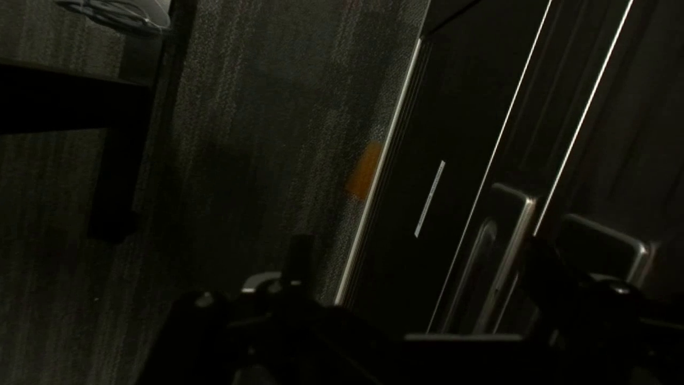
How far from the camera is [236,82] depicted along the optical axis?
871mm

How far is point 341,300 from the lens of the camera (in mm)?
796

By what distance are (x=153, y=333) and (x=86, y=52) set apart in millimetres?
669

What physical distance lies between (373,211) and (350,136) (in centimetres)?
24.4

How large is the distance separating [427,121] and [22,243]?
3.093ft

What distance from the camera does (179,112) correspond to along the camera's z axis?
2.856ft

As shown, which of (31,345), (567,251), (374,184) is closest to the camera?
(567,251)

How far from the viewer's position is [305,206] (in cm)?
95.1

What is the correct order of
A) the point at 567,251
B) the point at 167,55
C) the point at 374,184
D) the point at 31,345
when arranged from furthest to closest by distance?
1. the point at 31,345
2. the point at 167,55
3. the point at 374,184
4. the point at 567,251

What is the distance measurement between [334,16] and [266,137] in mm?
309

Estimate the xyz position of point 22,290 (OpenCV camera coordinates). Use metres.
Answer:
(-0.756, 0.224, 0.923)

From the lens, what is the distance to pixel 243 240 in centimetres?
95.4

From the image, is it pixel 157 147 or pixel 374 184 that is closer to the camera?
pixel 374 184

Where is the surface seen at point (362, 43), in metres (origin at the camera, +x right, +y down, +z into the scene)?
(0.042, -0.341, 0.882)

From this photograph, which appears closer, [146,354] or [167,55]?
[167,55]

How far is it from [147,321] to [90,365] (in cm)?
18.6

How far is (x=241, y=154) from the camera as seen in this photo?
0.908 meters

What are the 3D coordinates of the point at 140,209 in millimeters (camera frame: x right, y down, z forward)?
(-471, 33, 907)

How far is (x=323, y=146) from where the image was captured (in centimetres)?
92.3

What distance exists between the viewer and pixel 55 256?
91.3 centimetres

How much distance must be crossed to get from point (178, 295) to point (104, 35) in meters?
0.606

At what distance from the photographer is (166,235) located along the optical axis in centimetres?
93.0

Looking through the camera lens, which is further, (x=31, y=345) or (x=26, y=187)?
(x=31, y=345)
